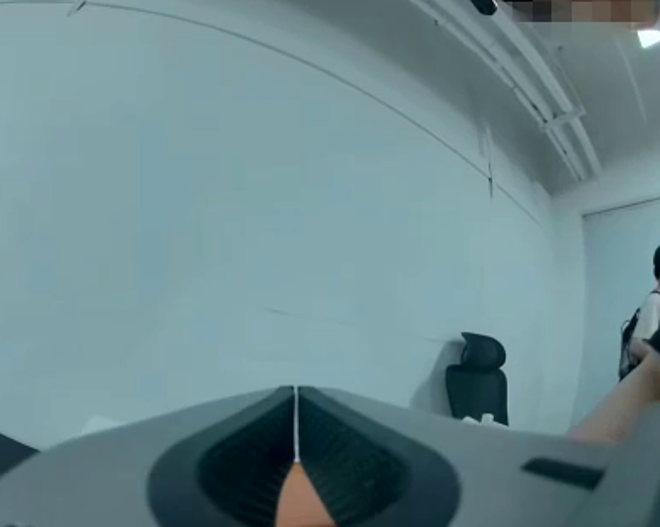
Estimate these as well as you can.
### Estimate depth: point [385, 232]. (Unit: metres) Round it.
1.09 metres

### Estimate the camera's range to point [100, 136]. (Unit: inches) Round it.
23 inches

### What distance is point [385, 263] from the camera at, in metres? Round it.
1.07 metres

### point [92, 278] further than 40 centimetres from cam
Yep

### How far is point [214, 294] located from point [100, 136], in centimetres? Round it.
67 centimetres

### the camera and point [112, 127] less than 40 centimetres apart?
Nope

